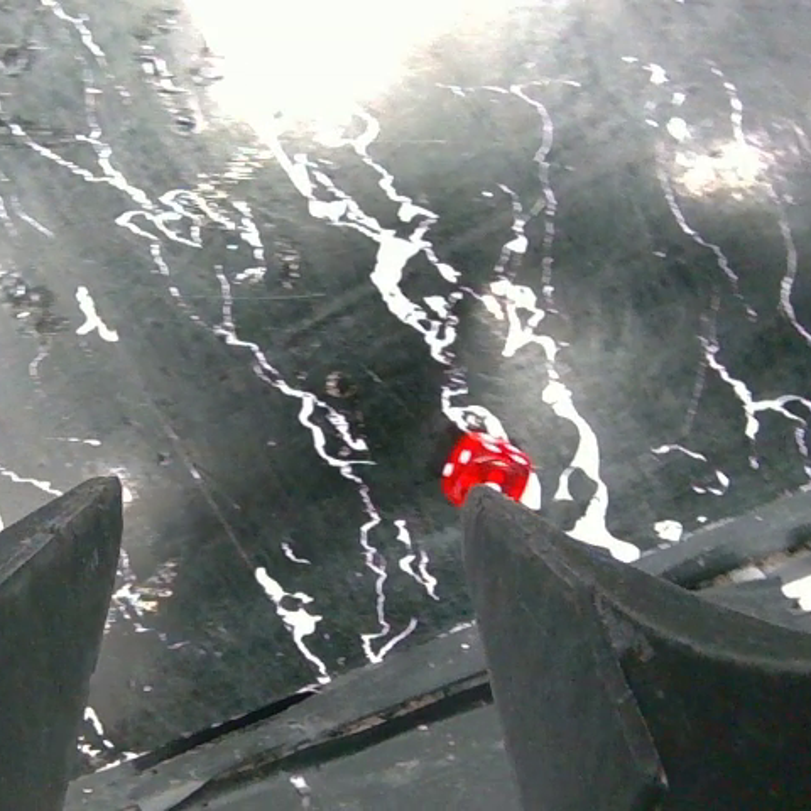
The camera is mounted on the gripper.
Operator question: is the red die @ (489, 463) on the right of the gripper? Yes.
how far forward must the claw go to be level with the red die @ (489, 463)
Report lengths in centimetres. About 3 centimetres.
